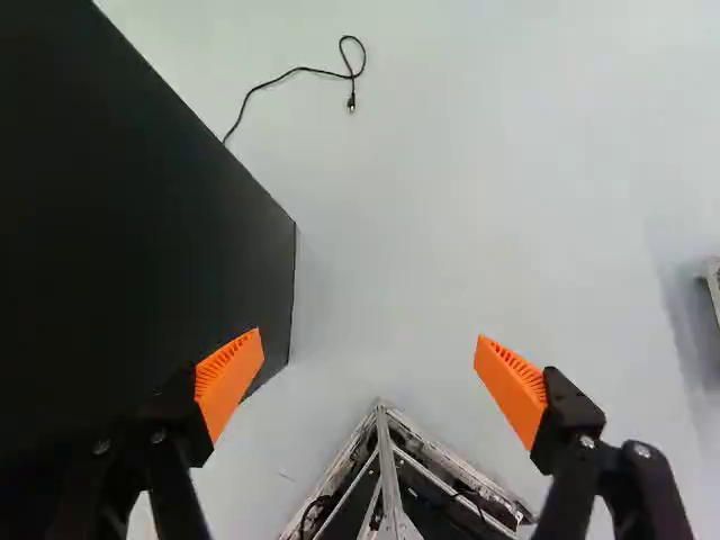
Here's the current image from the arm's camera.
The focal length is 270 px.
Q: Could you tell me how far apart the surface at [352, 146] and the surface at [331, 26] really are? Tell me briefly.
A: Close to 47.4 centimetres.
Q: Could you tell me how far apart the surface at [606, 197] and the surface at [592, 34] really are? Tell me briefly.
A: Close to 65.0 centimetres.
Q: Could you tell me how far apart the surface at [320, 16] and the surface at [329, 100] really are? Tell me briefly.
A: Close to 34.0 centimetres.
Q: Give the depth of the surface at [592, 34] relative to the camera. Tell me briefly.
A: Looks like 99.0 centimetres.
Q: Does the surface at [331, 26] appear closer to the camera than the surface at [106, 496] in this picture? (yes/no)
A: no
